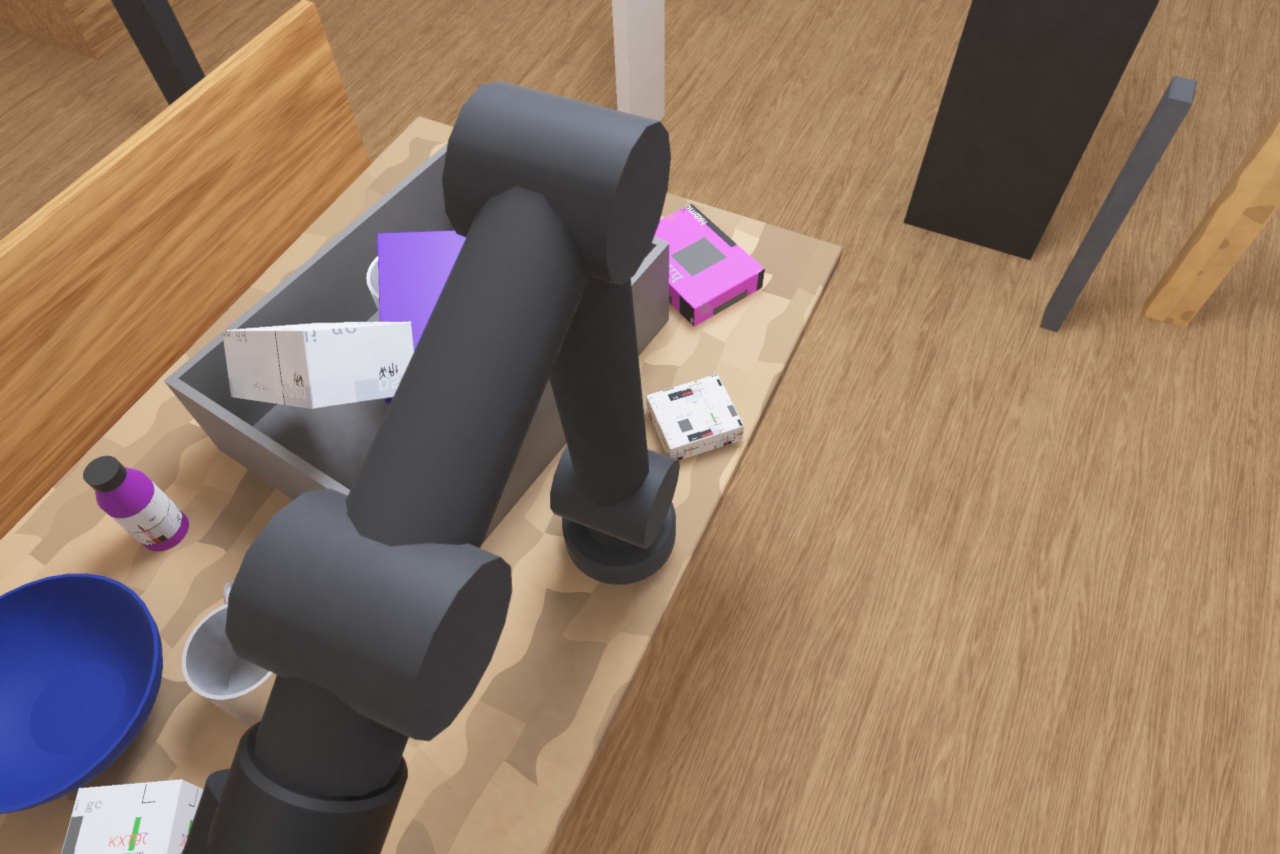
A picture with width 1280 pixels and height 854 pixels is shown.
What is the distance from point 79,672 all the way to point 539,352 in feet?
2.069

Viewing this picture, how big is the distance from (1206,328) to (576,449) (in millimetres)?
1795

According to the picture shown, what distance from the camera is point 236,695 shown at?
0.660 m

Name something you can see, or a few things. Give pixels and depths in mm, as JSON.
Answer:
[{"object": "box", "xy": [705, 266], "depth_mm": 974}]

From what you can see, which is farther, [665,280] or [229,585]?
[665,280]

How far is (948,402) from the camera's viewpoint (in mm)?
1770

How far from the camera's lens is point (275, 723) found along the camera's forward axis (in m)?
0.354

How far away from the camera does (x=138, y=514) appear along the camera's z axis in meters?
0.770

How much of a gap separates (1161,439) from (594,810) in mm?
1311

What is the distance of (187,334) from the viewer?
113.3cm

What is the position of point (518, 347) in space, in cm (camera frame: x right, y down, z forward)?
(-5.5, -3.6, 38.3)

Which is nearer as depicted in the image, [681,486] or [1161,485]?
[681,486]

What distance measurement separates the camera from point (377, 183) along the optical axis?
1114 millimetres

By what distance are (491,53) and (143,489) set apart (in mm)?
2084

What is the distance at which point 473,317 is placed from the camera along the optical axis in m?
0.380

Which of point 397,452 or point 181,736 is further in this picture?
point 181,736

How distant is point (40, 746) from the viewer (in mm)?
719

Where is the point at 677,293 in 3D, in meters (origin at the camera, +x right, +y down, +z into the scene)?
(0.042, -0.150, 0.955)
